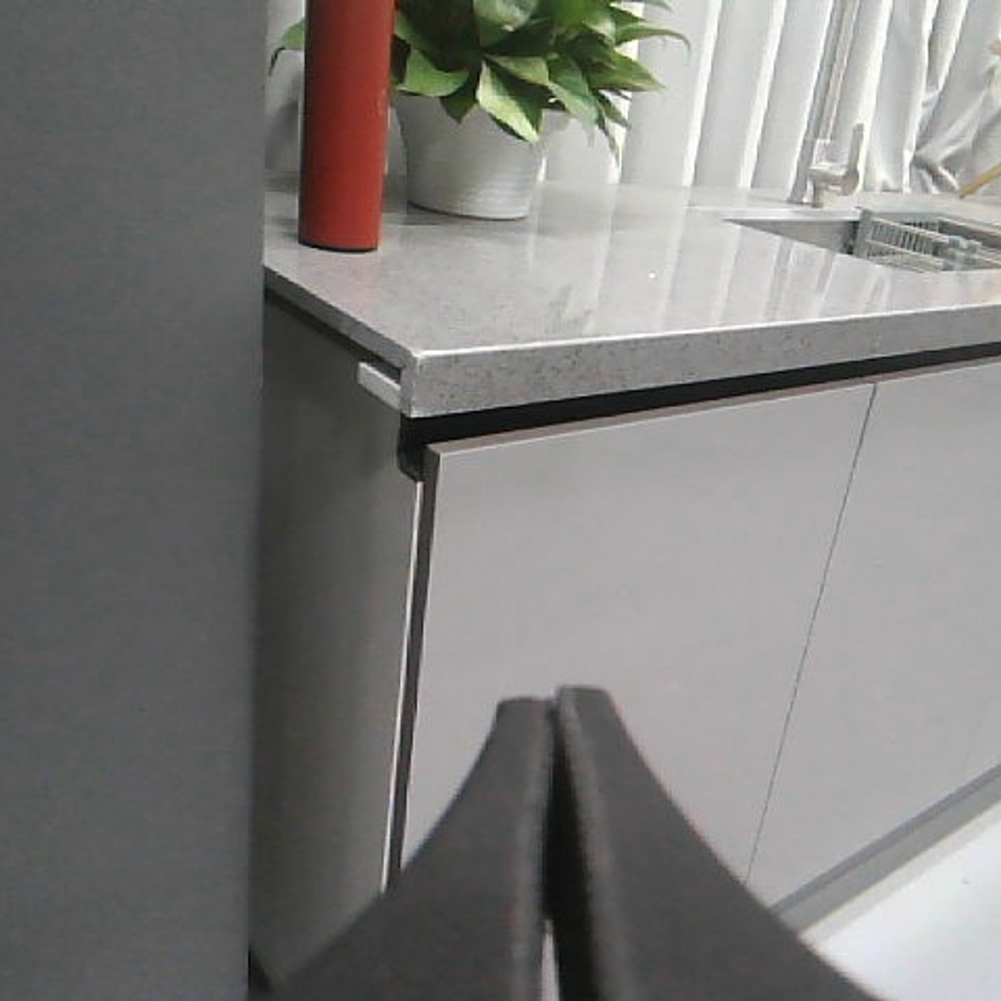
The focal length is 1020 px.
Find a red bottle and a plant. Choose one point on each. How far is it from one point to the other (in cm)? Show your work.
Red bottle: pixel (347, 67), depth ≈ 77.4 cm
Plant: pixel (518, 61), depth ≈ 93.3 cm
Gap in the image plane ≈ 14.1 cm
Depth gap = 93.3 - 77.4 = 15.9 cm
Distance = √(gap in the image plane² + depth gap²) = √(14.1² + 15.9²) = 21.3 cm
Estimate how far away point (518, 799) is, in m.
0.088
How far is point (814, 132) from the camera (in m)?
1.600
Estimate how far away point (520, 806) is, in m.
0.087
